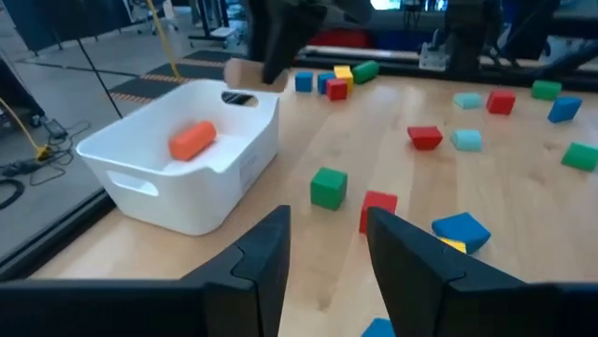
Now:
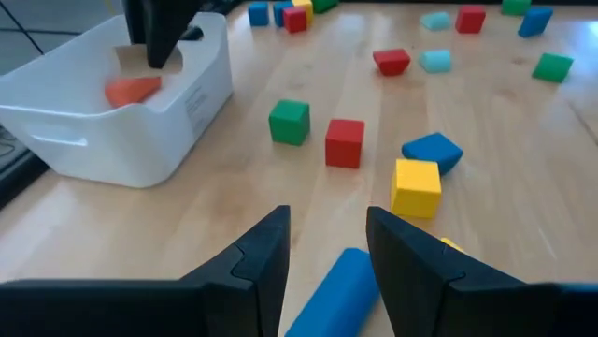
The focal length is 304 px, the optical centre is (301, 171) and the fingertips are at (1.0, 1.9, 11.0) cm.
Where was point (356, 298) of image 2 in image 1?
out of view
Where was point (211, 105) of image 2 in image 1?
[259, 164]
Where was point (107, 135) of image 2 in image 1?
[176, 190]
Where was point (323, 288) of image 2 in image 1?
out of view
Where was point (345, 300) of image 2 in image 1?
out of view
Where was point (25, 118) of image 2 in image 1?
[112, 168]
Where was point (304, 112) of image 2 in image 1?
[342, 182]
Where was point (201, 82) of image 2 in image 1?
[254, 145]
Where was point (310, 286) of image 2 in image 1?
out of view
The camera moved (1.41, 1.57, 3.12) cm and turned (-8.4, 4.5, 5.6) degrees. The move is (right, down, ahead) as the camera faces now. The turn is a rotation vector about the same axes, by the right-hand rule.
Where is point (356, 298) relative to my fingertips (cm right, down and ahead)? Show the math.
In image 1: out of view, so can't triangulate
Estimated depth ≈ 15.7 cm
Right of the camera = (x - centre x) · depth / focal length = (356 - 301) · 15.7 / 304 = 2.8 cm
Down from the camera = (y - centre y) · depth / focal length = (298 - 171) · 15.7 / 304 = 6.6 cm
From the fingertips = (right, down, depth) - fingertips = (2.8, 6.6, 15.7) - (1.0, 1.9, 11.0) = (1.8, 4.7, 4.7) cm
Between the fingers? no
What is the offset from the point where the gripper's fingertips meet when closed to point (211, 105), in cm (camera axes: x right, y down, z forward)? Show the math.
In image 1: (259, 164)
Lens distortion: small
Corrected for the turn = (259, 164) rotated by (8.4, -4.5, -5.6) degrees = (231, 124)
Shift in x = 231 - 211 = 20 px
Pixels from centre = 231 - 301 = -70 px
Depth = (focal length · move right - pixels from centre · move ahead) / shift = (304 · 1.41 - (-70) · 3.12) / 20 = (428.64 - (-218.4)) / 20 = 647.04 / 20 = 32.4 cm
Right of the camera = (x - centre x) · depth / focal length = (211 - 301) · 32.4 / 304 = -9.6 cm
Down from the camera = (y - centre y) · depth / focal length = (105 - 171) · 32.4 / 304 = -7.0 cm
From the fingertips = (right, down, depth) - fingertips = (-9.6, -7.0, 32.4) - (1.0, 1.9, 11.0) = (-10.6, -8.9, 21.4) cm
Between the fingers? no
